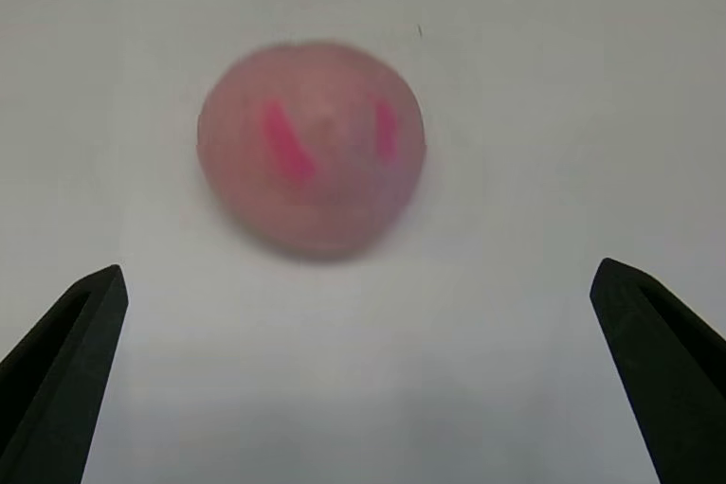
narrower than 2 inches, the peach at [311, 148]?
Nope
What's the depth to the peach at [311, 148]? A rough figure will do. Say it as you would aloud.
Six inches
